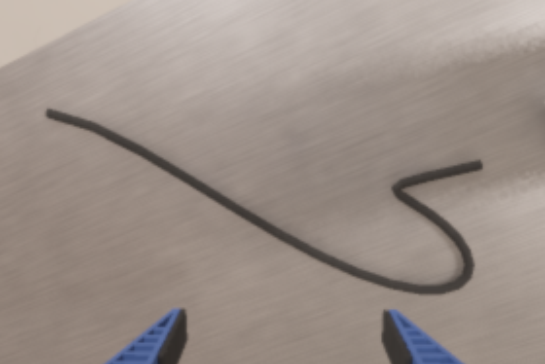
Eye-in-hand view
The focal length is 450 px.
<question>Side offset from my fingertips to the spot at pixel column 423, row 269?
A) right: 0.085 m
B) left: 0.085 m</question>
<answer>A</answer>
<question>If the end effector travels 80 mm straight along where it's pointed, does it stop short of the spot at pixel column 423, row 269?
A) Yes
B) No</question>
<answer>A</answer>
